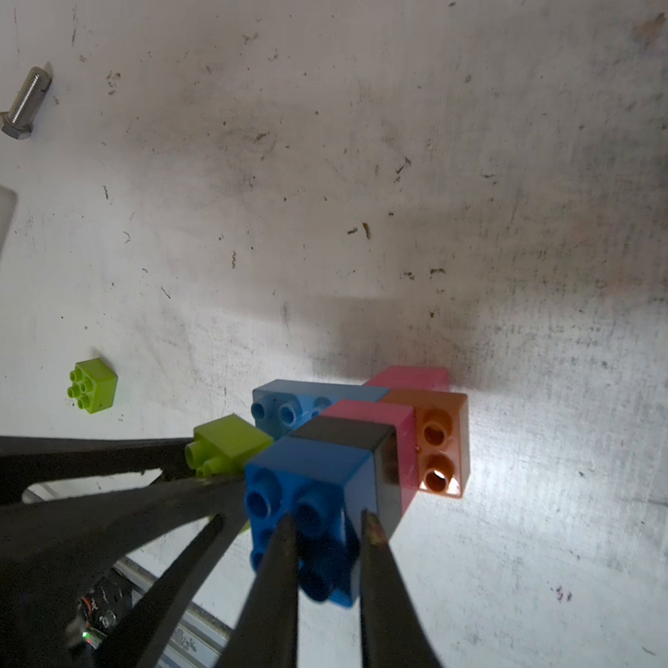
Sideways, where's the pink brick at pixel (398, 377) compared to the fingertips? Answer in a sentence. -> Measured left/right from the fingertips, the pink brick at pixel (398, 377) sits 3.2 cm right.
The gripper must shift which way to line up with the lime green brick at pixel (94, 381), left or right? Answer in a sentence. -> Relative to the end effector, the lime green brick at pixel (94, 381) falls on the left.
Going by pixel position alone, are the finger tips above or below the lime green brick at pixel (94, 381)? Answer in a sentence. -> In the camera image, the finger tips are below the lime green brick at pixel (94, 381).
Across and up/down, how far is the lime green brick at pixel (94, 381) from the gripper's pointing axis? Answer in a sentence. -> To center the lime green brick at pixel (94, 381) on the tool axis, the gripper moves 20.1 cm left and 9.0 cm down.
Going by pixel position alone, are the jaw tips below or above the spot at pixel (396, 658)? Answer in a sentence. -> In the picture, the jaw tips are above the spot at pixel (396, 658).
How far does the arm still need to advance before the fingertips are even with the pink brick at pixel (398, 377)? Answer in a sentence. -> The along-axis distance from the fingertips to the pink brick at pixel (398, 377) works out to 9.4 cm.
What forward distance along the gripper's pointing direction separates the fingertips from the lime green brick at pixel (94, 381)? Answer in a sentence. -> For the fingertips to be even with the lime green brick at pixel (94, 381), the arm must advance 19.6 cm.
